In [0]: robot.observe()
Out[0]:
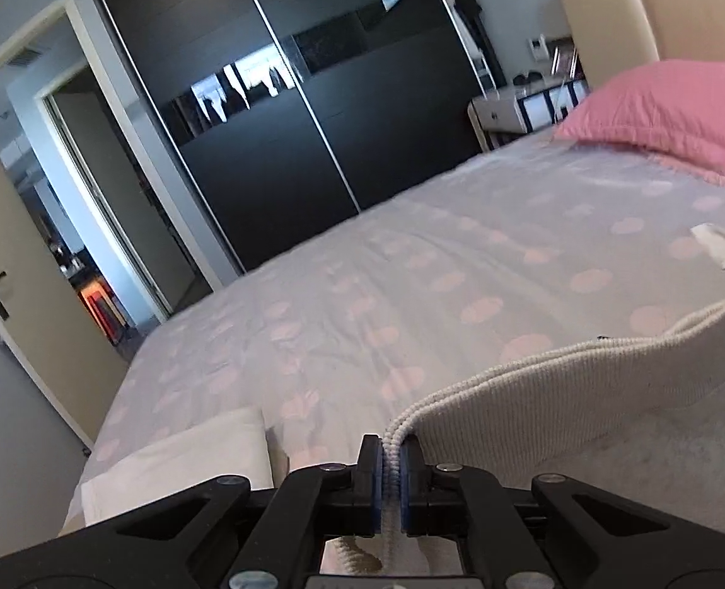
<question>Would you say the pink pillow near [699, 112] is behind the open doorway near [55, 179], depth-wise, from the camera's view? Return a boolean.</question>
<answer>False</answer>
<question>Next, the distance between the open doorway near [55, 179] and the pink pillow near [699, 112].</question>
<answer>It's about 3.72 metres.</answer>
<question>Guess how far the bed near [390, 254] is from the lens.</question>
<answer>Its depth is about 1.10 metres.</answer>
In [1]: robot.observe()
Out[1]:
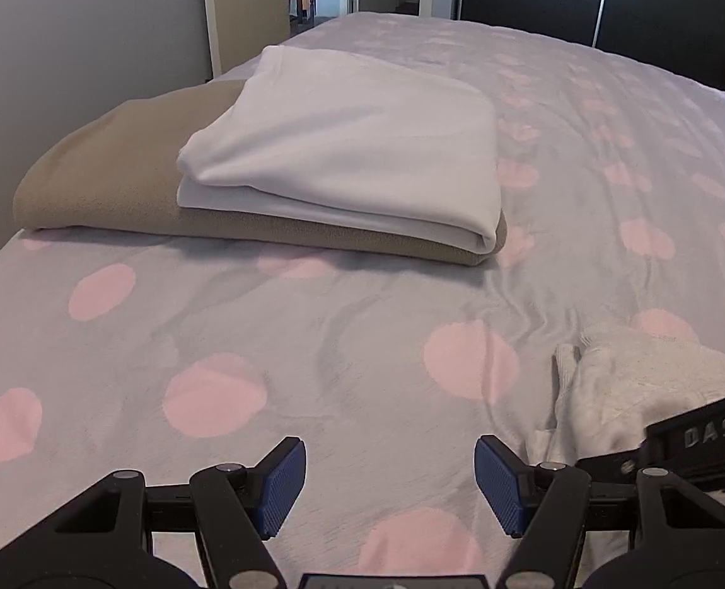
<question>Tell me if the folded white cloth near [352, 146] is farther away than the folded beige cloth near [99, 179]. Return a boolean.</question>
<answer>False</answer>
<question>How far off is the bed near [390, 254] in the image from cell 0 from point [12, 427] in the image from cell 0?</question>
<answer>Straight line: 1.60 metres.</answer>
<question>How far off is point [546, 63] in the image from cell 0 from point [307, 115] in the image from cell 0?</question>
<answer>Approximately 1.18 metres.</answer>
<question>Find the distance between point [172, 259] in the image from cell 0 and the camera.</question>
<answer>About 3.82 metres.</answer>
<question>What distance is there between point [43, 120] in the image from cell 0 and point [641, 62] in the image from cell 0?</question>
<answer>Somewhere around 3.62 metres.</answer>
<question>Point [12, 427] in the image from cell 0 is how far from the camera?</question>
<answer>Its depth is about 1.42 metres.</answer>
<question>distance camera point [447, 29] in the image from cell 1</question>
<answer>The depth is 1.16 metres.</answer>
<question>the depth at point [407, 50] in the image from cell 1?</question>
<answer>Somewhere near 0.94 metres.</answer>
